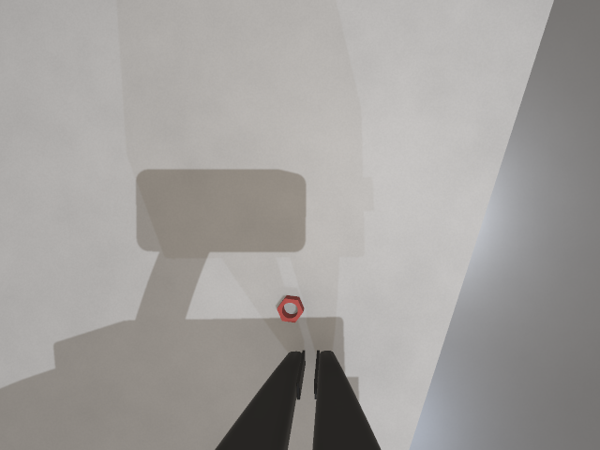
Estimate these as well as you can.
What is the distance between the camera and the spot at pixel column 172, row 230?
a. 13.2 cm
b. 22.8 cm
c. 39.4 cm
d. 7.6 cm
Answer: a
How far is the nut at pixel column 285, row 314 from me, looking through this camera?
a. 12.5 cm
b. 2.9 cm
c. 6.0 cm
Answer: a
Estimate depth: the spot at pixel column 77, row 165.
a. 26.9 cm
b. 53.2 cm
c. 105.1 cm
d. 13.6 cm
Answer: d
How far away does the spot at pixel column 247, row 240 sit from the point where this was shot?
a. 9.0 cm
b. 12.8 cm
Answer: b
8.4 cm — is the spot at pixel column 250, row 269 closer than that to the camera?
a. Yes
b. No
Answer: b
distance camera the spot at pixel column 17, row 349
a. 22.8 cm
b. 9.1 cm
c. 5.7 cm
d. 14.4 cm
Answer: d
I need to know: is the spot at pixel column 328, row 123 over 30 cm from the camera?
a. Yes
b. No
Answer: b
